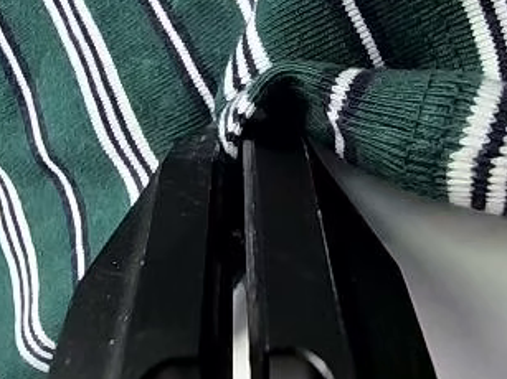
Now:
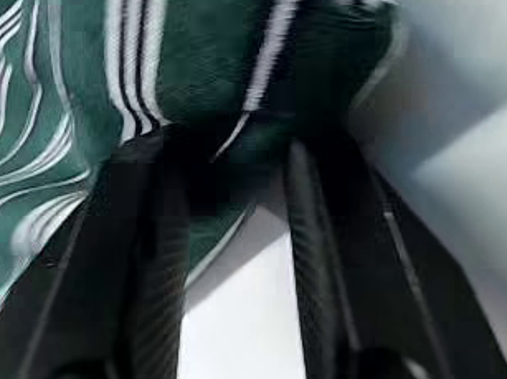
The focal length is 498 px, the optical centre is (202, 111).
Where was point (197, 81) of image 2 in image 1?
moved
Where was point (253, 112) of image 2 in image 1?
moved
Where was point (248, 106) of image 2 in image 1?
moved
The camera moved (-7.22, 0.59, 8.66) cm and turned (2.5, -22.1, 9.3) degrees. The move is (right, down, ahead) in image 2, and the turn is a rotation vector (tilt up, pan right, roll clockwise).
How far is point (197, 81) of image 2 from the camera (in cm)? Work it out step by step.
Match in image 1: it moved, so can't triangulate
Depth ≈ 8.3 cm
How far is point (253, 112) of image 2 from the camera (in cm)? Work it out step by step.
Match in image 1: it moved, so can't triangulate
Depth ≈ 7.9 cm
